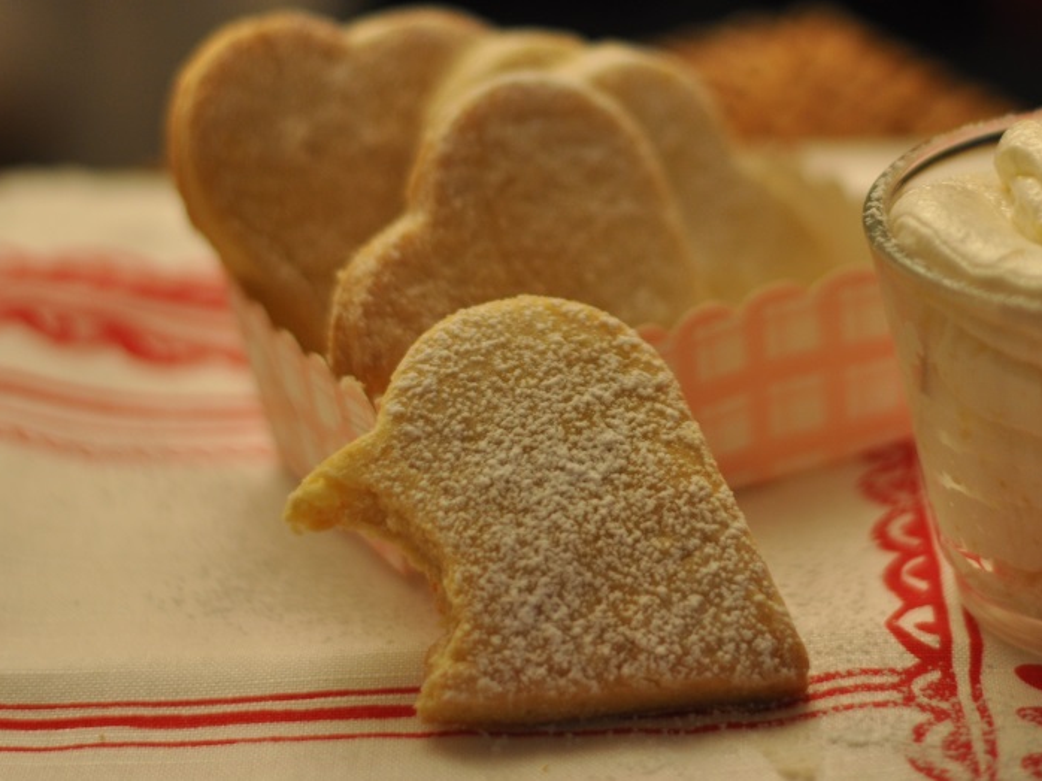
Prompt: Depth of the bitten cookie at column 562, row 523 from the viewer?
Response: 33.6 centimetres

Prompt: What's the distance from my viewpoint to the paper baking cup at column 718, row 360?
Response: 38.8 centimetres

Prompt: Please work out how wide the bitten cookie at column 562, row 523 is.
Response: 5.6 centimetres

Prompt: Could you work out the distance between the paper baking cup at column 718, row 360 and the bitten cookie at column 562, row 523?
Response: 6.1 centimetres

